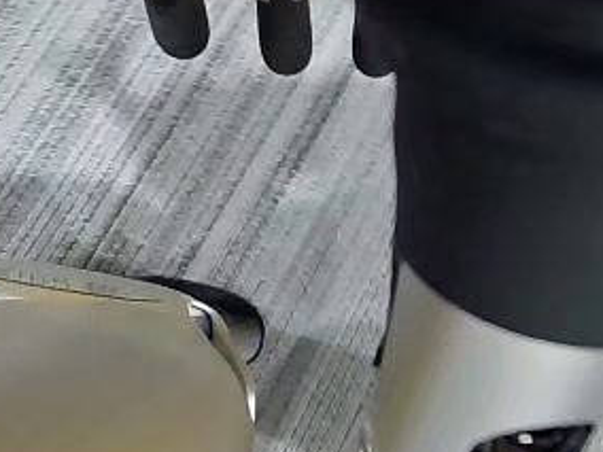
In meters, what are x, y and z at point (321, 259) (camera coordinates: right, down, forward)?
(0.017, 0.027, 0.519)

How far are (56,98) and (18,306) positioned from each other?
0.417 m

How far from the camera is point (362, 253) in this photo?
0.523 m

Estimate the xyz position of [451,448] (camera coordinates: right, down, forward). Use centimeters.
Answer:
(2.0, 3.0, 8.4)

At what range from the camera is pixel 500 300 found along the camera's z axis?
70mm

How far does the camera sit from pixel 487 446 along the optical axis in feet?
0.267

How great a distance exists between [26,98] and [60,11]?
76 mm

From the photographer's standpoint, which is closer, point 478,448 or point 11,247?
point 478,448

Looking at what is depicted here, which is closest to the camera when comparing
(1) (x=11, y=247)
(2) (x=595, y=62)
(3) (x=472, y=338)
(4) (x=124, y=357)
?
(2) (x=595, y=62)

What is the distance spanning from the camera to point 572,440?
8.0 cm

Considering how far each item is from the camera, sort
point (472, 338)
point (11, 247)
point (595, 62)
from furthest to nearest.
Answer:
point (11, 247) > point (472, 338) > point (595, 62)

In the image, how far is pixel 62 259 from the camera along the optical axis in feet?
1.648

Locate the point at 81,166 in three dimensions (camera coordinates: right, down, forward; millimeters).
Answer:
(-168, -46, 515)

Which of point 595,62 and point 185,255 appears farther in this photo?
point 185,255

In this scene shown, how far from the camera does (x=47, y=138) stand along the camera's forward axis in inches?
20.33

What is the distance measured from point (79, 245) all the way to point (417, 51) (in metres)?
0.476

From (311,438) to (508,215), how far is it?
464 millimetres

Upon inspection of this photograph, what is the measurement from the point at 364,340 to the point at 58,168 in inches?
10.70

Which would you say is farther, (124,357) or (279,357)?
(279,357)

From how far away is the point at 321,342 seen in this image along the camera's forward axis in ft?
1.668

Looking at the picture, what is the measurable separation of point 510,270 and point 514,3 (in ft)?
0.090

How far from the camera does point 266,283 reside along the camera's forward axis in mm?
512

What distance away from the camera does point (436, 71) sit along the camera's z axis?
63mm
